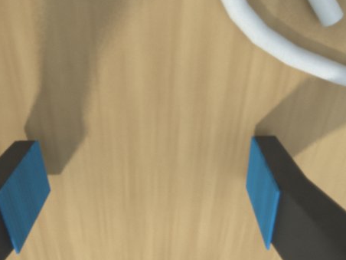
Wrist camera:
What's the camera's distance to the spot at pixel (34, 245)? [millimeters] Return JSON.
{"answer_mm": 150}
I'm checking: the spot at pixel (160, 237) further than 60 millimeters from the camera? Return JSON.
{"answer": true}
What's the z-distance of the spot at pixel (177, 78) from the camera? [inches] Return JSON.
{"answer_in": 4.2}
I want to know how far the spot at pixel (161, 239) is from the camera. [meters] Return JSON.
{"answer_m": 0.147}
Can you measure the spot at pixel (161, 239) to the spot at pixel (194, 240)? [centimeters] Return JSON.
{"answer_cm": 1.6}
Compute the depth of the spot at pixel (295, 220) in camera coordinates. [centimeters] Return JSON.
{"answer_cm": 8.5}
